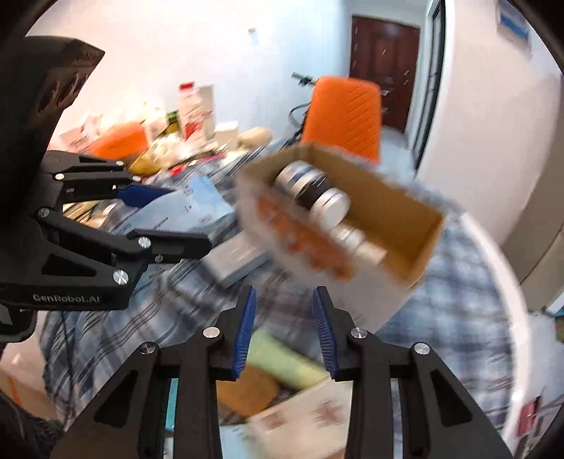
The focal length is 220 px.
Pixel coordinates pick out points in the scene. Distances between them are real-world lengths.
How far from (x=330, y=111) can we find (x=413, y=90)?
3.18m

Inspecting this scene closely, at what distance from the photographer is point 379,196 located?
0.25m

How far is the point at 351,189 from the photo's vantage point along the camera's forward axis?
27.6 cm

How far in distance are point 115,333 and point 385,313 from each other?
26.7 centimetres

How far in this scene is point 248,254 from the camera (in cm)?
24.3

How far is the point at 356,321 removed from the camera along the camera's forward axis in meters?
0.19

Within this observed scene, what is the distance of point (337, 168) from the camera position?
0.28 meters

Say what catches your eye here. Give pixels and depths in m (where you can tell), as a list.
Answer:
- bottle (314, 192): 0.224 m
- yellow-green pack (282, 357): 0.165 m
- round white table (508, 282)
- printed box (317, 420): 0.106 m
- wipes pack (197, 208): 0.137 m

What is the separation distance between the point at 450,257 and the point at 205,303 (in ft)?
1.15

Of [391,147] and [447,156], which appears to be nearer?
[447,156]

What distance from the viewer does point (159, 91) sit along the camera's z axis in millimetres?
707

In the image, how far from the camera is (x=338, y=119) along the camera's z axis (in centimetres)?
98.9

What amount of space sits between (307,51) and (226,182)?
2.18 meters

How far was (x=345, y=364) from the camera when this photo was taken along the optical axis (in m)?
0.06

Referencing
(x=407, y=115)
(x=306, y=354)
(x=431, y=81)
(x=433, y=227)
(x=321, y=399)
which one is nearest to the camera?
(x=321, y=399)

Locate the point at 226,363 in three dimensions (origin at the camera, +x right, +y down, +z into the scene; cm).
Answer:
(-1.9, 4.3, 6.3)

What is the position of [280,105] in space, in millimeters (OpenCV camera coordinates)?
(-10, -1109, 1600)

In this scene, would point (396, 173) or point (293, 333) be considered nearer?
point (293, 333)
